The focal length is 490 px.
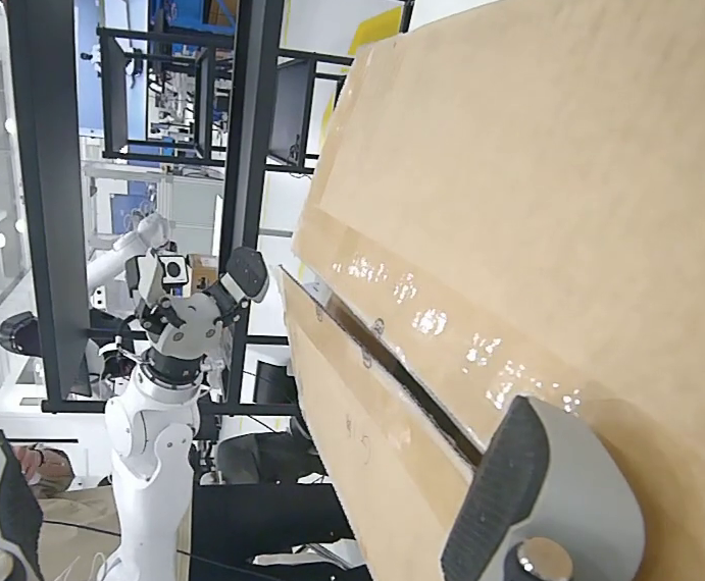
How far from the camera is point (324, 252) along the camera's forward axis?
26.6 centimetres

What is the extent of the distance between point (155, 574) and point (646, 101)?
68.0 cm

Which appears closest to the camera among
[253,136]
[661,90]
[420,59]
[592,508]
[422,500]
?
[592,508]

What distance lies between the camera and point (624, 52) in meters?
0.12

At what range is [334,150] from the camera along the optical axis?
0.954ft

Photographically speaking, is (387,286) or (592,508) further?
(387,286)

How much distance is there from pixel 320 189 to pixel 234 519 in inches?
32.20

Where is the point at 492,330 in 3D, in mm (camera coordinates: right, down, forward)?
(36, 12, 135)

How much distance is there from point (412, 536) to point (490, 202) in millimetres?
111

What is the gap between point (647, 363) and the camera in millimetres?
94

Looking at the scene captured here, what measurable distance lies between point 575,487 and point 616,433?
2.1 cm

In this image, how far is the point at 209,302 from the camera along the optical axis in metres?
0.50

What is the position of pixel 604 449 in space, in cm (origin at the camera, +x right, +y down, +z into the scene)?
(4.9, 3.1, 9.8)

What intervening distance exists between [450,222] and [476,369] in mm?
51

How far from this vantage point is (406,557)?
167mm

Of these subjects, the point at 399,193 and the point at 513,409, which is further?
the point at 399,193

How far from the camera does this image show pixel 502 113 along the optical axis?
0.15 metres

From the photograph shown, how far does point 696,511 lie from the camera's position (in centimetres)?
8.0

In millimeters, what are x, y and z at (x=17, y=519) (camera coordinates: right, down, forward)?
(-63, 43, 80)

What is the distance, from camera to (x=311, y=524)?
95.8 centimetres

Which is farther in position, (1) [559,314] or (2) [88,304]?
(2) [88,304]

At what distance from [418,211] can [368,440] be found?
9.2 centimetres

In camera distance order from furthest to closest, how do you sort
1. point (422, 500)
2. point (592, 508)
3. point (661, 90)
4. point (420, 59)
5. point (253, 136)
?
1. point (253, 136)
2. point (420, 59)
3. point (422, 500)
4. point (661, 90)
5. point (592, 508)
